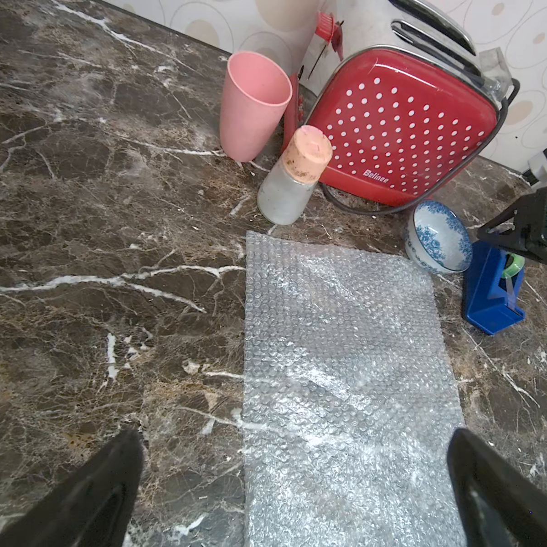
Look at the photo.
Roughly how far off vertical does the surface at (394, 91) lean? About 5 deg.
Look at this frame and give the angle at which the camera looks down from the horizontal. About 59 deg.
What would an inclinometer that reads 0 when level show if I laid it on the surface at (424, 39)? About 1 deg.
